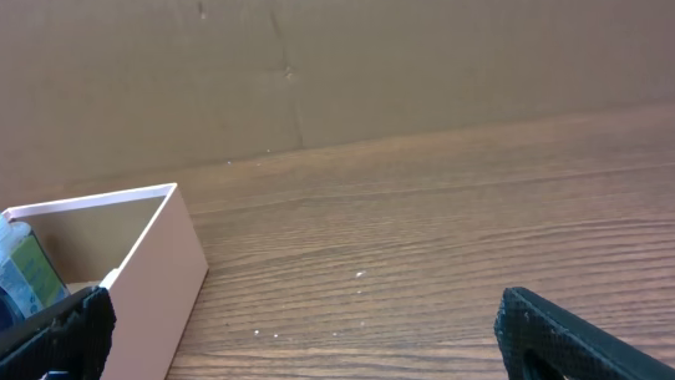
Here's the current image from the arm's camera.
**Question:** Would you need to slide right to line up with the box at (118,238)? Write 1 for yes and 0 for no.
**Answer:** 0

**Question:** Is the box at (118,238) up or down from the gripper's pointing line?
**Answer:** down

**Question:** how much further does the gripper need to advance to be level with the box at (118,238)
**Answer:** 26.5 cm

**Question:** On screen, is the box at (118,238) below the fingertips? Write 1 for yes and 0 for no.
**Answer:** 0

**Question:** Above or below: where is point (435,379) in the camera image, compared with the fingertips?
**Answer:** below

